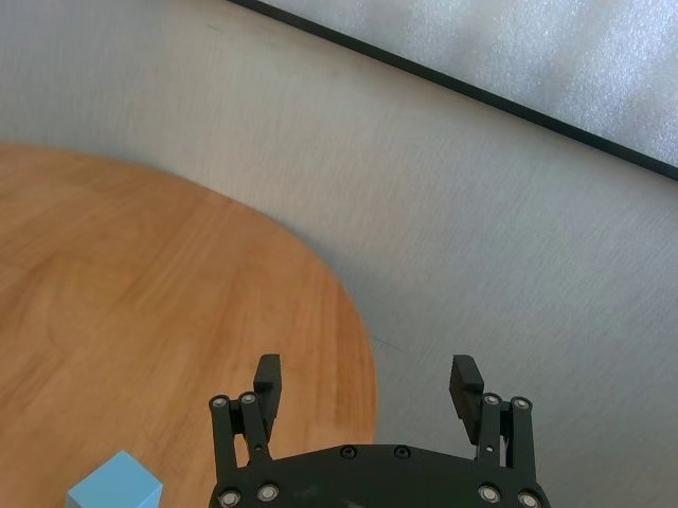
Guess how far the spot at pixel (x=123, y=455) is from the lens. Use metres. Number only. 0.217
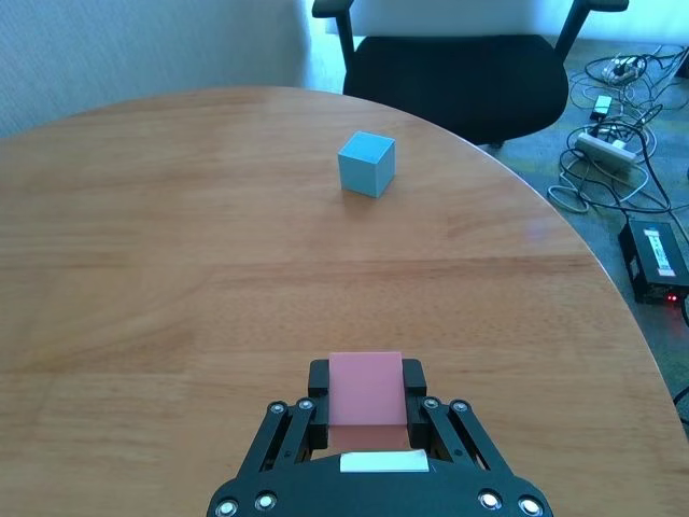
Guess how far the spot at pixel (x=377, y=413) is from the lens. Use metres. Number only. 0.151
